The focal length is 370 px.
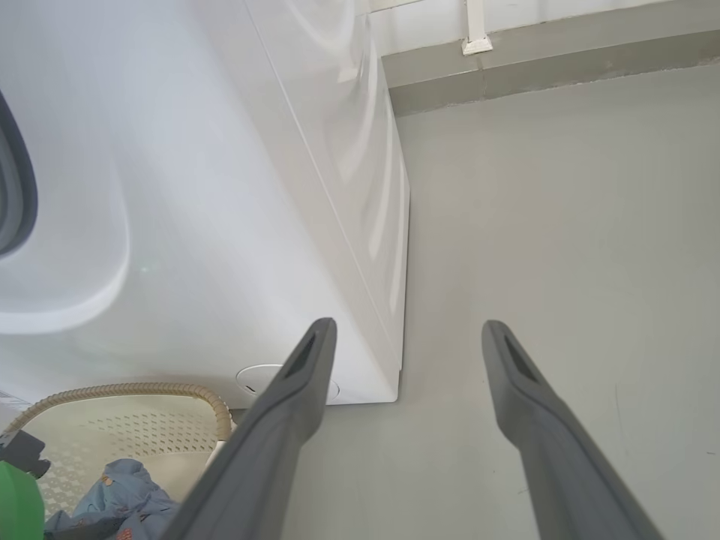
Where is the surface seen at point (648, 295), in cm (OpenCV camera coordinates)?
(34.0, 3.0, 39.7)

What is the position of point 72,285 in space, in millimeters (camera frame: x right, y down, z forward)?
(-239, 13, 324)

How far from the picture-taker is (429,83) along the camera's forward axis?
2.685 feet

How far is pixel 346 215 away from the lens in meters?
0.30

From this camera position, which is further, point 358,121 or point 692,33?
point 692,33

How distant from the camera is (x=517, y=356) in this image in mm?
86

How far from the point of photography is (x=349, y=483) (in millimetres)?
368

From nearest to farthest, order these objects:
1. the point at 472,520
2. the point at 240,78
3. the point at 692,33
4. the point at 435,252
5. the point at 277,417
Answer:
the point at 277,417 → the point at 240,78 → the point at 472,520 → the point at 435,252 → the point at 692,33

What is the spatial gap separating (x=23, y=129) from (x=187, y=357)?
0.701 ft

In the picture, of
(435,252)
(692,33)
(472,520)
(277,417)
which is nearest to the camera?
(277,417)

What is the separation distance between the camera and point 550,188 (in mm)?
580

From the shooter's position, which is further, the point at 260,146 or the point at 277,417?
the point at 260,146

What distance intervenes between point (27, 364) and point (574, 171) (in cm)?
79.4

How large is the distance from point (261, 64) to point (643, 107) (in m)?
0.81

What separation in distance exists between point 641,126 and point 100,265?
2.741 feet

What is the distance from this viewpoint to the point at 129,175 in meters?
0.21

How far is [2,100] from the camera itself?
204mm

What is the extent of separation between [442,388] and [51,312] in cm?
38.8

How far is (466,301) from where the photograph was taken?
0.47 metres

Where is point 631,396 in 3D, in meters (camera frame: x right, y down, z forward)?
(0.267, 0.125, 0.332)

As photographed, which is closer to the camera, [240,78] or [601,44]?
[240,78]

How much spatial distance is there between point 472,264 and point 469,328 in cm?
11.1

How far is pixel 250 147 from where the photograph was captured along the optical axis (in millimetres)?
186
